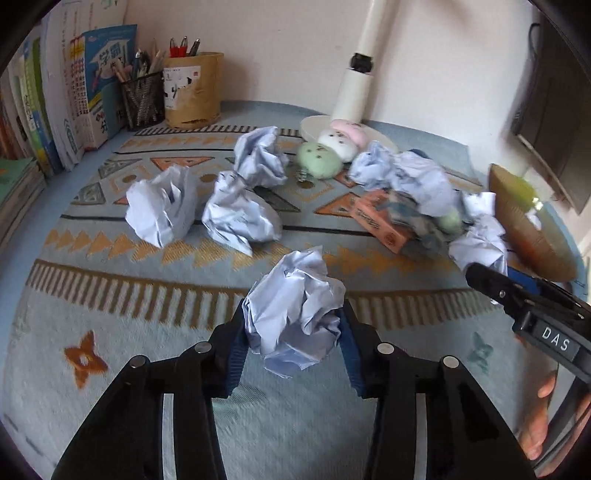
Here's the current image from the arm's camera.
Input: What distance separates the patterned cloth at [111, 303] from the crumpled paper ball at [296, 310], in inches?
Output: 5 in.
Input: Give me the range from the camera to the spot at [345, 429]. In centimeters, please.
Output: 9 cm.
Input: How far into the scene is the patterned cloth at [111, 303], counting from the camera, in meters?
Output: 0.12 m.
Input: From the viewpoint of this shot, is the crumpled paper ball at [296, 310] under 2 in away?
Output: No.
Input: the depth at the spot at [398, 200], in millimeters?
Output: 174 mm.
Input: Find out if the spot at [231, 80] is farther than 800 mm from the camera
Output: No.
